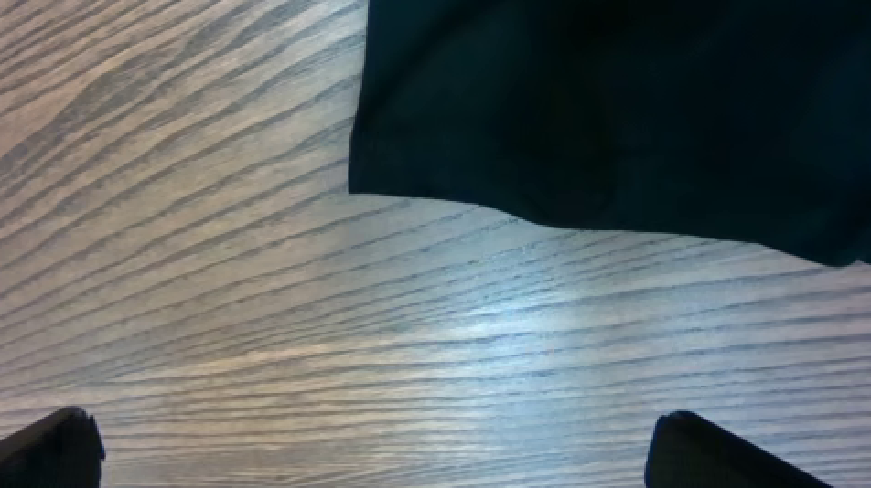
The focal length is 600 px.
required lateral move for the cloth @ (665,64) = right
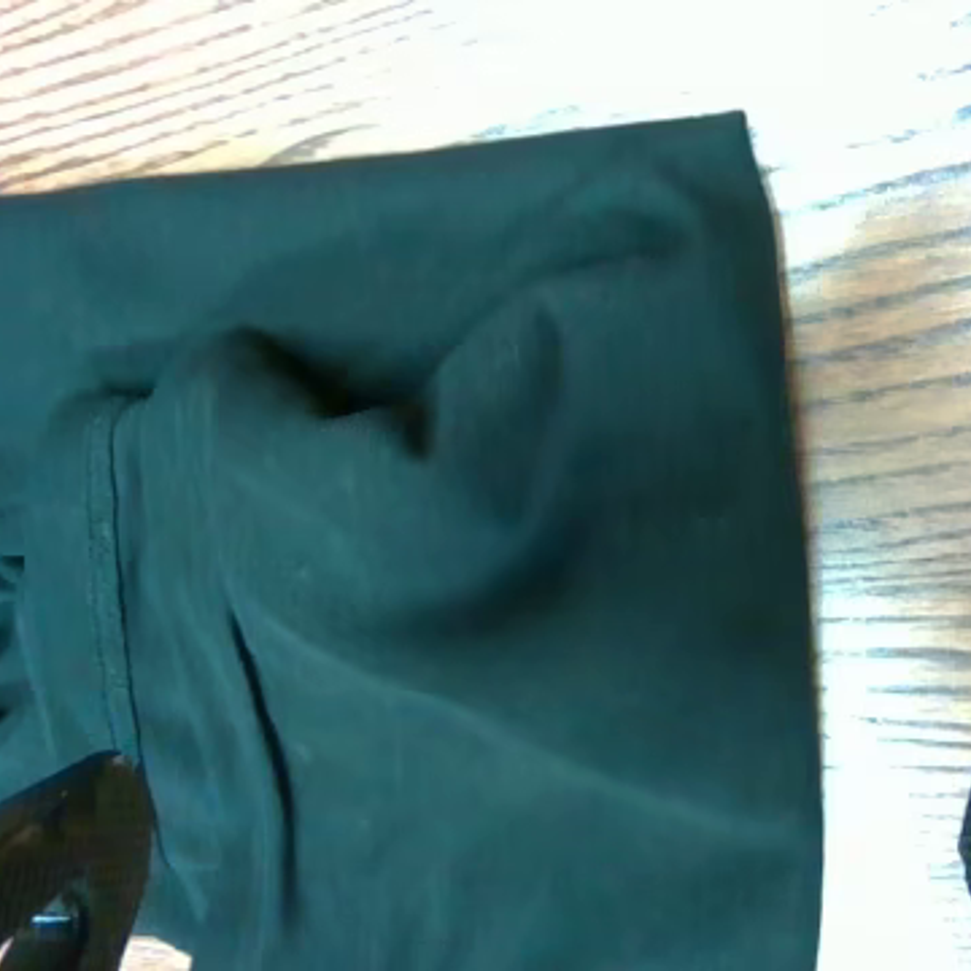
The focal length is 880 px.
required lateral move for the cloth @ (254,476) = left
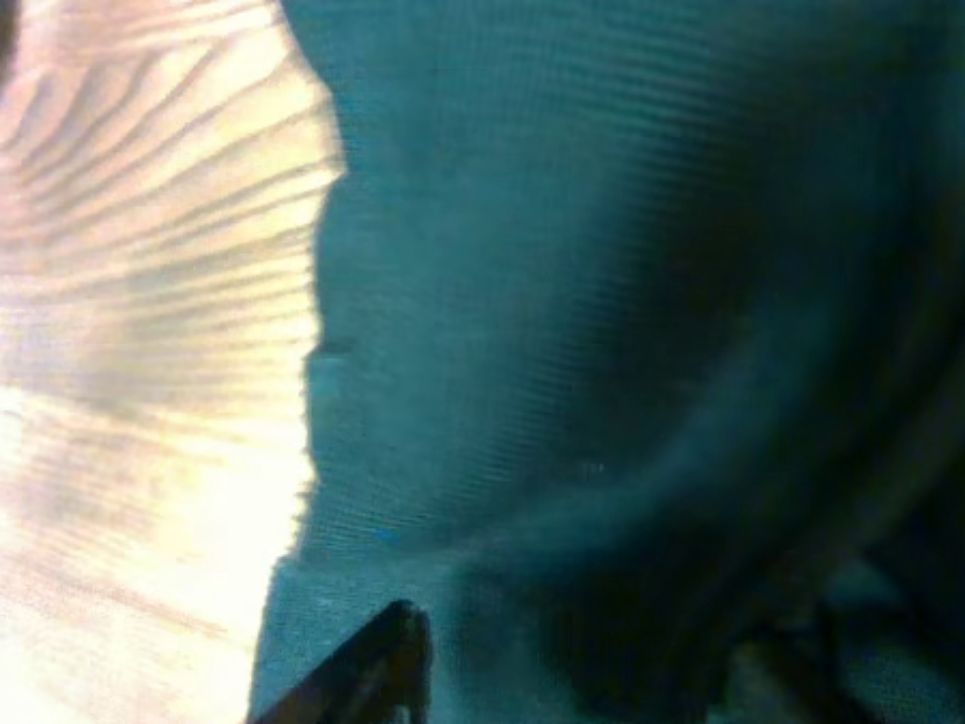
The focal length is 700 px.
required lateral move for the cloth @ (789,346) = right
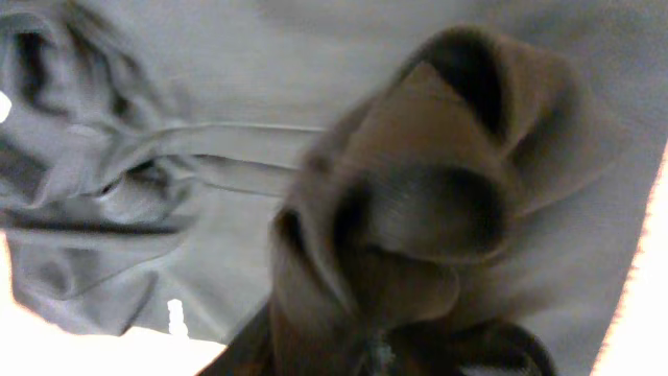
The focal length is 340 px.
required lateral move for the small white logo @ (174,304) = left
